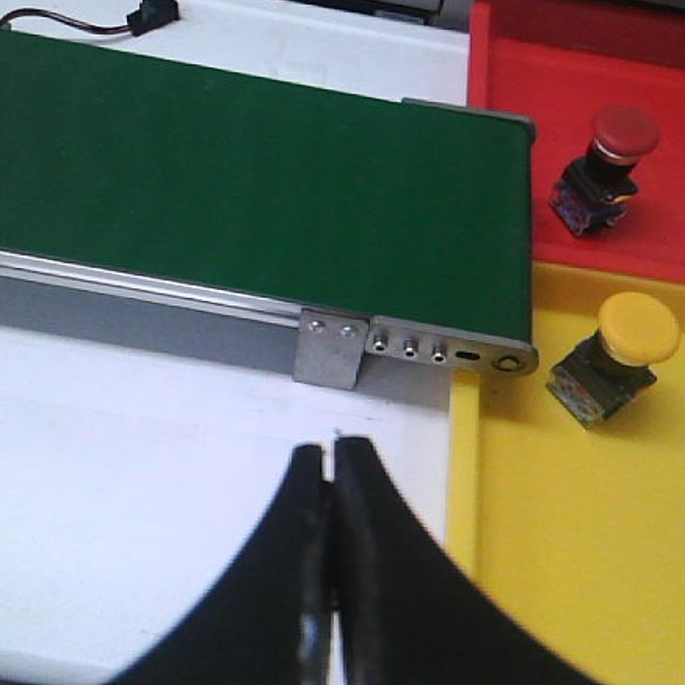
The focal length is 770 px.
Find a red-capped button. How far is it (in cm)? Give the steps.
Pixel: (624, 129)
Opposite edges: (594, 132), (659, 132)
Apparent span = 659 - 594 = 65 px
Actual span ≈ 3.5 cm
Depth = focal length * actual span / apparent span = 770 * 3.5 / 65 = 41.5 cm
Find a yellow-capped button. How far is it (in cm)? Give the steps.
Pixel: (638, 328)
Opposite edges: (599, 329), (677, 329)
Apparent span = 677 - 599 = 78 px
Actual span ≈ 3.6 cm
Depth = focal length * actual span / apparent span = 770 * 3.6 / 78 = 35.5 cm
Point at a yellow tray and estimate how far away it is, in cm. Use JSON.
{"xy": [656, 543], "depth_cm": 38.0}
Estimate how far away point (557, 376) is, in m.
0.41
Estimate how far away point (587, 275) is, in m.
0.44
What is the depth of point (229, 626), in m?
0.07
